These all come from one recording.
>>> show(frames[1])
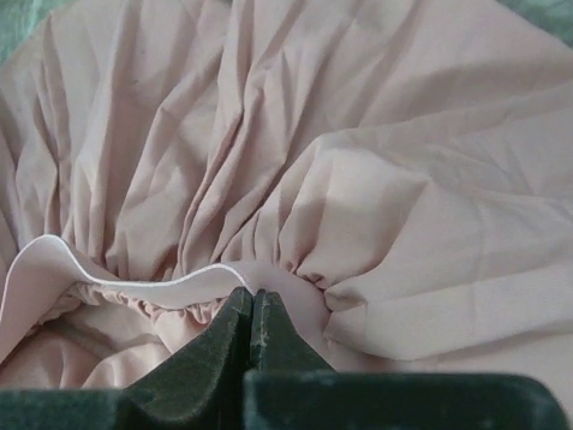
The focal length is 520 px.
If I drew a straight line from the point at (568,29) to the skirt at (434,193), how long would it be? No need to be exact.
roughly 10 centimeters
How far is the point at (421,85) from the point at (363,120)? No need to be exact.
roughly 3 centimeters
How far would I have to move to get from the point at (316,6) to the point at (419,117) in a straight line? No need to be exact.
roughly 7 centimeters
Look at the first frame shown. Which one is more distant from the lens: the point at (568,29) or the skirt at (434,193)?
the point at (568,29)
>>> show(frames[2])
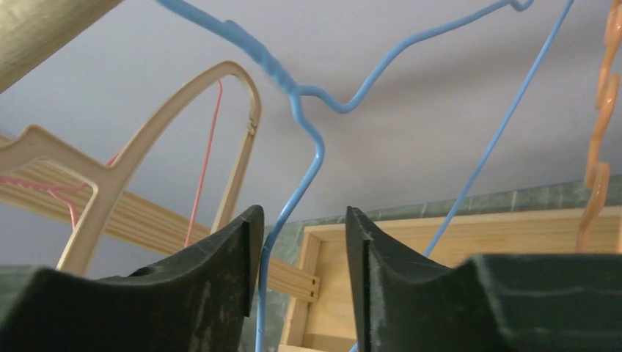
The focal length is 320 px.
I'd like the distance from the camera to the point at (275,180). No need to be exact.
roughly 63 centimeters
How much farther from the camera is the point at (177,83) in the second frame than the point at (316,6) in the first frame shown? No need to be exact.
23 centimeters
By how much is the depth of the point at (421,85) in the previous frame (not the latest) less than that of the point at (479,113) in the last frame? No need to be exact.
20 centimeters
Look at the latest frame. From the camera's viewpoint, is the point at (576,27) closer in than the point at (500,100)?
yes
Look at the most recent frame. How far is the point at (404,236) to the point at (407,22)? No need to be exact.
roughly 36 centimeters
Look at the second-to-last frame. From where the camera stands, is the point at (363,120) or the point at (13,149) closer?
the point at (363,120)
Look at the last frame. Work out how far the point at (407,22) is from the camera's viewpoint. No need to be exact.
roughly 34 centimeters
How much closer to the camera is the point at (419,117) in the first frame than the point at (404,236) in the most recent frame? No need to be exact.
35 centimeters
